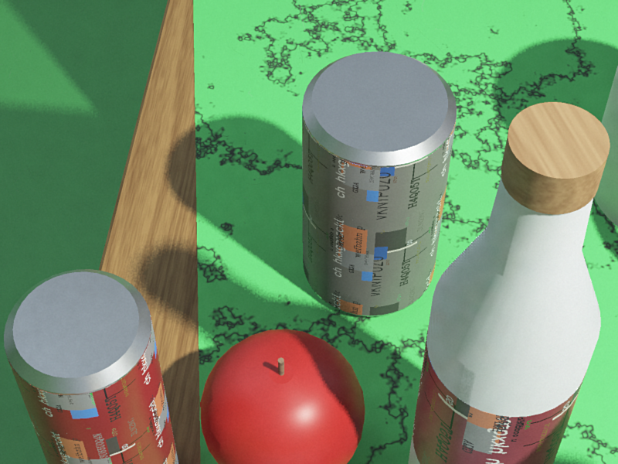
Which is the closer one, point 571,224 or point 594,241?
point 571,224

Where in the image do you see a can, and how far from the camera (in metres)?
[374,179], 0.511 metres

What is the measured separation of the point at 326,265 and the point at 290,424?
0.101 m

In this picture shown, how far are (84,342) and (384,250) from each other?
165 mm

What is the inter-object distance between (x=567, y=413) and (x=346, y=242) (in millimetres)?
138

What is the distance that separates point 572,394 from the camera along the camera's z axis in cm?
44.4

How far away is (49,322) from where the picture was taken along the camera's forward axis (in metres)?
0.440

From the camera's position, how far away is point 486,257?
404 millimetres

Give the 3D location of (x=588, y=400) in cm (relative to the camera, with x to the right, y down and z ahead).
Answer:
(13.0, 7.8, 57.3)

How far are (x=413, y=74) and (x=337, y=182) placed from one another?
58 millimetres

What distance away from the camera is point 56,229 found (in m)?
1.389

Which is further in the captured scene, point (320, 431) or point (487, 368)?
point (320, 431)

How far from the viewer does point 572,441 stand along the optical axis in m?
0.560

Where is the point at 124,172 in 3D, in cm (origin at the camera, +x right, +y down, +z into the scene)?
(-9.9, -3.2, 65.7)

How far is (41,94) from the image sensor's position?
1.513 metres

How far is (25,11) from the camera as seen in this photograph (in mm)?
1600

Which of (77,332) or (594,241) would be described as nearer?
(77,332)

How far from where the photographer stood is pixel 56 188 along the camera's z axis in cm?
142.4
